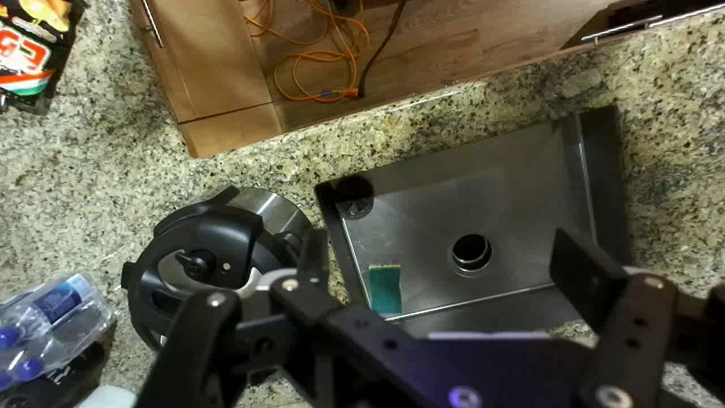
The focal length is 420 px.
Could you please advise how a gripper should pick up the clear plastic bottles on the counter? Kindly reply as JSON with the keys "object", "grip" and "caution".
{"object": "clear plastic bottles", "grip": "hold one bottle at a time around its body with gentle, even pressure", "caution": "avoid squeezing hard, as thin plastic can crumple"}
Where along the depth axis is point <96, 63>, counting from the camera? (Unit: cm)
68.2
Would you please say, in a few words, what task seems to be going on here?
Possibly a kitchen countertop manipulation task.
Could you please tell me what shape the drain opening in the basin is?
The drain opening is round.
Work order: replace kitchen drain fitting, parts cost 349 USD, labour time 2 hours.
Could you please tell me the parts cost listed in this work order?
The parts cost listed is 349 USD.
